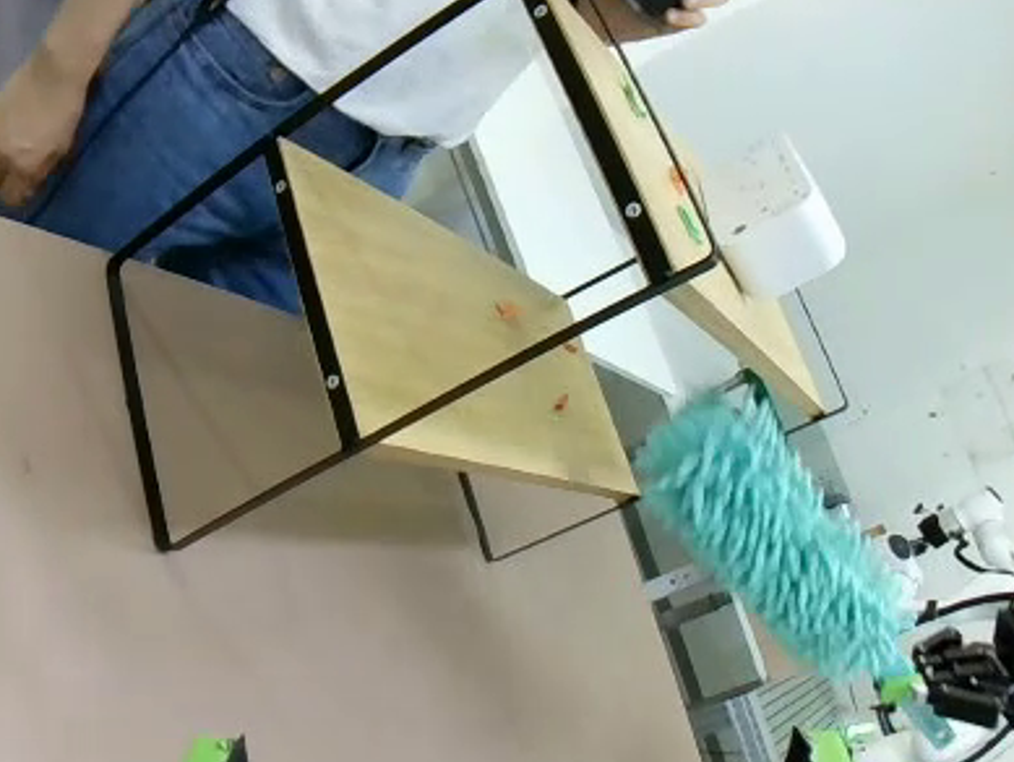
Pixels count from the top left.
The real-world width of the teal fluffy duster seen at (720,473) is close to 92 mm.
